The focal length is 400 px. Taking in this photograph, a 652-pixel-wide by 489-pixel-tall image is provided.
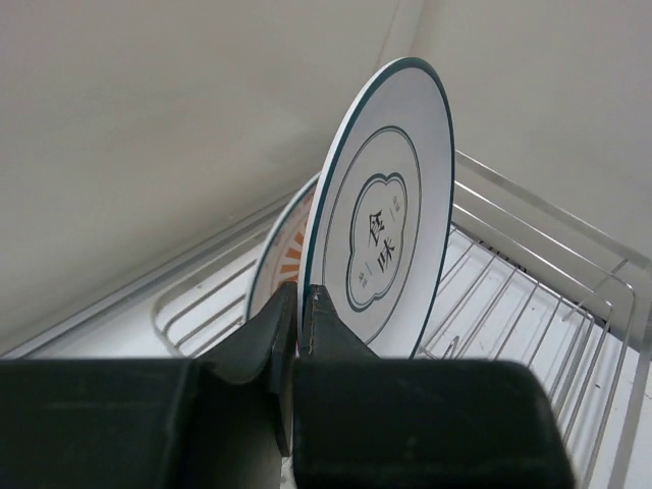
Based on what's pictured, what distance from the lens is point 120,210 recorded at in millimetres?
360

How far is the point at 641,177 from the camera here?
446 millimetres

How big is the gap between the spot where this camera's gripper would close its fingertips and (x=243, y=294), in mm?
290

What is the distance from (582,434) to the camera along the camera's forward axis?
385 mm

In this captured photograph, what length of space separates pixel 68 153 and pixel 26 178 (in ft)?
0.108

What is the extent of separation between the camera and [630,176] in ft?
1.482

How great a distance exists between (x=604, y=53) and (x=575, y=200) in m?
0.170

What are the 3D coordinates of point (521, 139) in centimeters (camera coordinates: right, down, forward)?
(26.1, -14.1, 51.1)

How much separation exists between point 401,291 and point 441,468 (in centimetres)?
21.8

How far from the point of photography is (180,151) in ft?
1.228

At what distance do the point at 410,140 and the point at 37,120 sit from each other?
0.245 meters

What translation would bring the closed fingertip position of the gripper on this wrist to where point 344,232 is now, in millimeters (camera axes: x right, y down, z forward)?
(17, -23, 22)

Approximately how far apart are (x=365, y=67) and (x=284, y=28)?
0.167 m

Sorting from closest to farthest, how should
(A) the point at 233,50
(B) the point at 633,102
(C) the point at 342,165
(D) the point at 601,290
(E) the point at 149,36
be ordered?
(C) the point at 342,165
(E) the point at 149,36
(A) the point at 233,50
(B) the point at 633,102
(D) the point at 601,290

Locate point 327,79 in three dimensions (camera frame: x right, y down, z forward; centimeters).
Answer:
(1.1, -20.0, 47.2)

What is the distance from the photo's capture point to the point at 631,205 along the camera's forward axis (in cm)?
46.5

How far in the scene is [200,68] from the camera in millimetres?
336

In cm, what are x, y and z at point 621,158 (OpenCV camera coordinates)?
(34.5, -10.2, 44.9)

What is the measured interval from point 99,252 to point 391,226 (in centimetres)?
29.0

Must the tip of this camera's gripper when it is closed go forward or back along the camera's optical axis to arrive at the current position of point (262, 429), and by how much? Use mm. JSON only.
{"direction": "back", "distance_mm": 79}

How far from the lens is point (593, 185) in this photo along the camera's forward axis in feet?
1.579

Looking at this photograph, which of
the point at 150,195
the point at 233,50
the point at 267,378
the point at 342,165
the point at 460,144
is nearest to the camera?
the point at 267,378

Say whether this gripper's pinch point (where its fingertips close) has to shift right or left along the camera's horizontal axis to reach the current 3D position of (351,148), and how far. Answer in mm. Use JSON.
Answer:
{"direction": "right", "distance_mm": 19}

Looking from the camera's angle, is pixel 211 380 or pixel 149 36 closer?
pixel 211 380

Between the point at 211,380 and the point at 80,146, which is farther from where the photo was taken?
the point at 80,146

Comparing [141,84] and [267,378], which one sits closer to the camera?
[267,378]

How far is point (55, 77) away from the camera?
258 millimetres
